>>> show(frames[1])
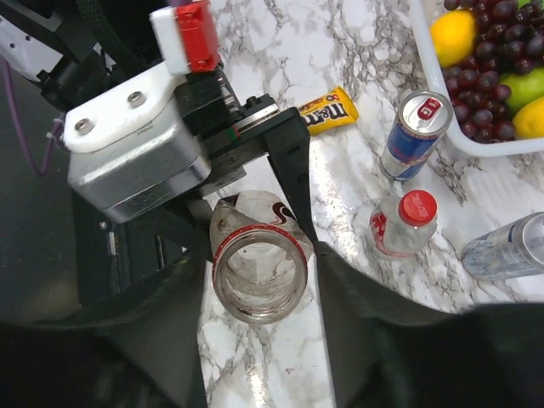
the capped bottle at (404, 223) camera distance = 30.1 cm.
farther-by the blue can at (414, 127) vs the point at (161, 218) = 15.7 cm.
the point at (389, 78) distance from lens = 49.3 cm.
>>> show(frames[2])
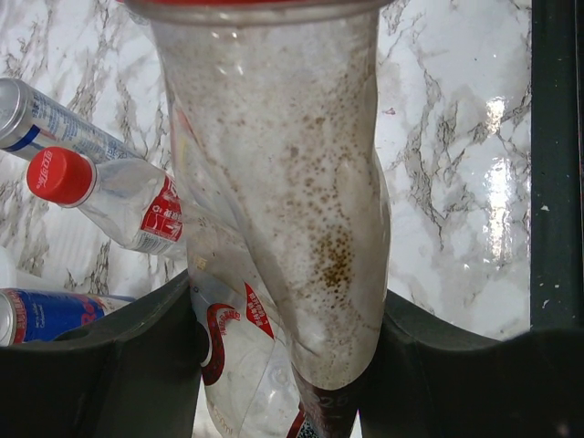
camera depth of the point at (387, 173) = 30.0 cm.
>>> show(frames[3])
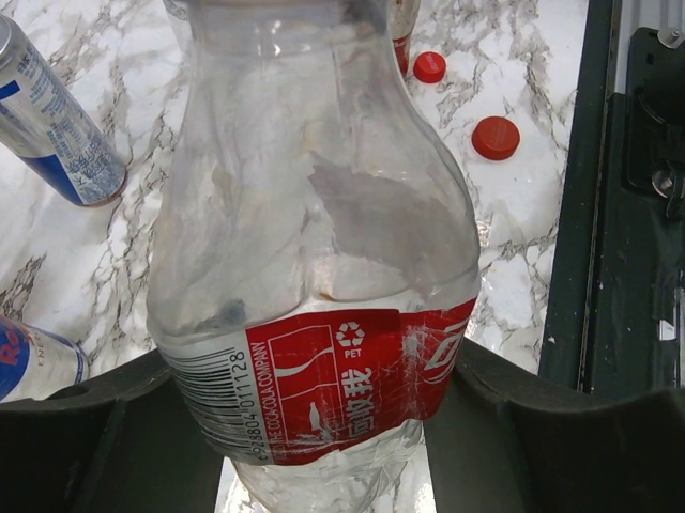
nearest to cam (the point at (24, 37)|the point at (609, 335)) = The point at (24, 37).
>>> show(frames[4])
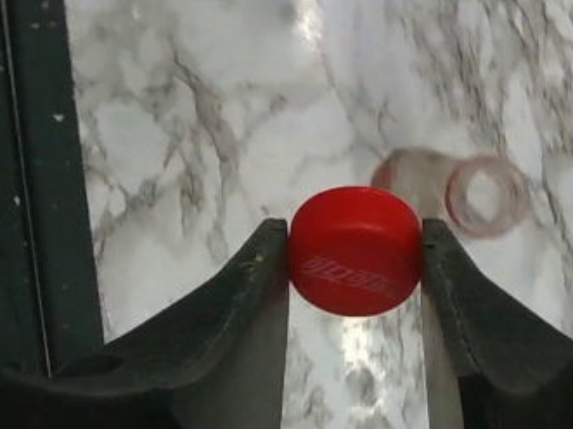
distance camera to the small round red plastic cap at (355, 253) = 14.1 cm.
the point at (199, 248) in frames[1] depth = 13.5 cm.
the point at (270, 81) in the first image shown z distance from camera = 52.5 cm.
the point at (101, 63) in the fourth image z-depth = 43.6 cm.
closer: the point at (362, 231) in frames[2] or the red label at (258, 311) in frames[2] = The point at (362, 231) in frames[2].
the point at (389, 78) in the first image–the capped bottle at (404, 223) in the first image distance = 28.6 cm.
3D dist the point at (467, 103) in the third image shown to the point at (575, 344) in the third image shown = 23.1 cm.
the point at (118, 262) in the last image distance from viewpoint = 44.5 cm.
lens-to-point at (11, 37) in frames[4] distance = 43.6 cm.
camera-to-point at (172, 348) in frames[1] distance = 9.9 cm.
